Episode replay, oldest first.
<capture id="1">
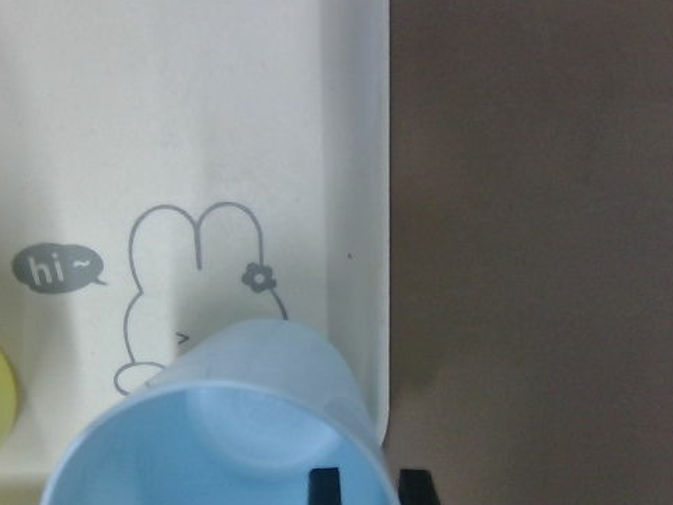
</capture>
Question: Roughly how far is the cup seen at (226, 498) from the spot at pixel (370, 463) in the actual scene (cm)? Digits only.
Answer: 7.4

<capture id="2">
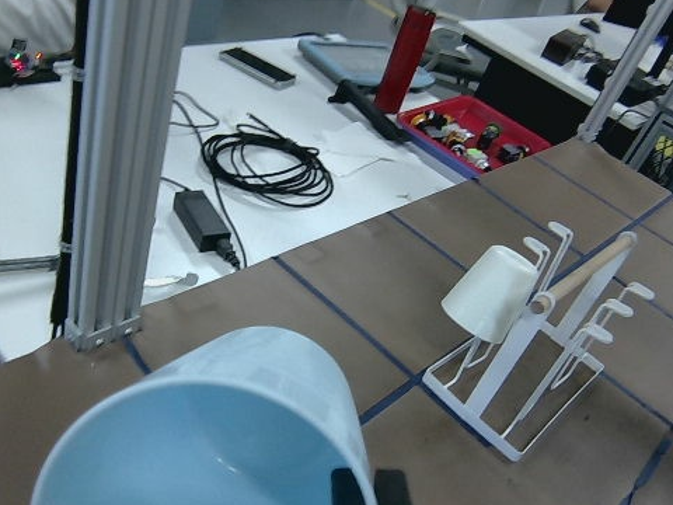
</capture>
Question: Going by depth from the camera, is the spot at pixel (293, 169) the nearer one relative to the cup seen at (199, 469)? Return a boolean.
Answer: false

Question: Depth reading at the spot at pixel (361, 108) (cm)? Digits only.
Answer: 145.3

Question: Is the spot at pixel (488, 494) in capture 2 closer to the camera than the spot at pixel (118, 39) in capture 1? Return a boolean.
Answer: false

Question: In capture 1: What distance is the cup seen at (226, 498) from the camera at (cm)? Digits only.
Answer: 20.1

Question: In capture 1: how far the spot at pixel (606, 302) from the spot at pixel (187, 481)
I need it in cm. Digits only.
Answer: 14.6

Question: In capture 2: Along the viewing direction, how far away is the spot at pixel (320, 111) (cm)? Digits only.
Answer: 143.7

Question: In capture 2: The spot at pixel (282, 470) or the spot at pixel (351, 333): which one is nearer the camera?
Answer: spot at pixel (282, 470)

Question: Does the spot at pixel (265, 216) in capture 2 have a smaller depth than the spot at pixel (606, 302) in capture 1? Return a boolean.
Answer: false

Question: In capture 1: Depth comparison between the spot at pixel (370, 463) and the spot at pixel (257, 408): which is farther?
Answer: spot at pixel (257, 408)

